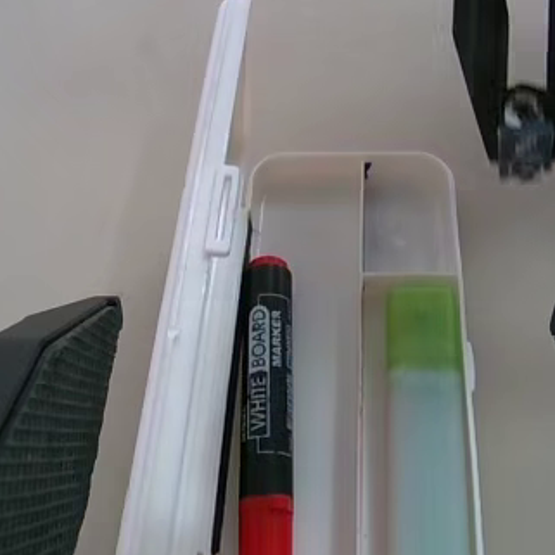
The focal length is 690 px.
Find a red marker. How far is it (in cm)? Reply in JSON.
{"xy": [265, 457], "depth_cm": 22.3}
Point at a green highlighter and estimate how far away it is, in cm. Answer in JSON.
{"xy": [427, 446], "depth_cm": 23.2}
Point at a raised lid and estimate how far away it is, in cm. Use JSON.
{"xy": [194, 379], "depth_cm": 14.9}
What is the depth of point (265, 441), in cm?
22.6
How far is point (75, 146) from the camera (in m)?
0.32
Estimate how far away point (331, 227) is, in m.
0.28
